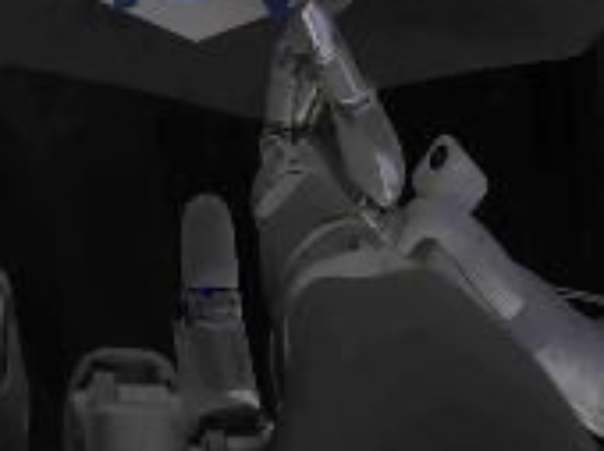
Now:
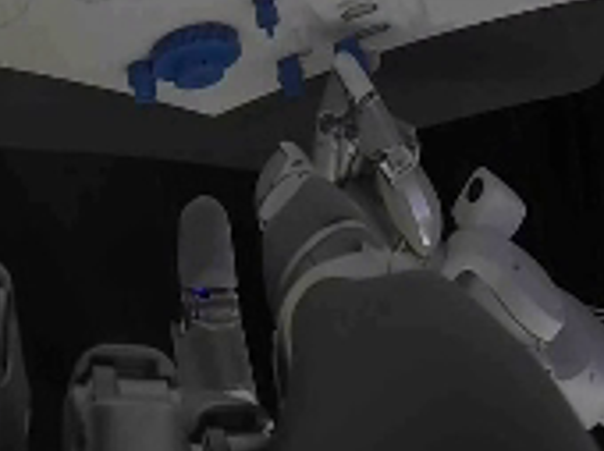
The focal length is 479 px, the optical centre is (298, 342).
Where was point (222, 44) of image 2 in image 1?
out of view
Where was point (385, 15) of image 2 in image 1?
out of view
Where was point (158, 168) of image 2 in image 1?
[135, 98]
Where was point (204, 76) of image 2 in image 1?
out of view
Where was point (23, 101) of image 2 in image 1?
out of view
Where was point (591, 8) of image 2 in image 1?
out of view
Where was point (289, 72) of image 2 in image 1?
out of view
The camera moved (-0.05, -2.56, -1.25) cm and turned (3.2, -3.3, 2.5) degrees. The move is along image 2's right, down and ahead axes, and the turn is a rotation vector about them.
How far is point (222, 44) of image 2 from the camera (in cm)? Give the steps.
Same point in image 1: out of view, so can't triangulate
Estimated depth ~ 28.7 cm
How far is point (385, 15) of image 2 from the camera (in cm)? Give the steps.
Same point in image 1: out of view, so can't triangulate
Estimated depth ~ 30.7 cm
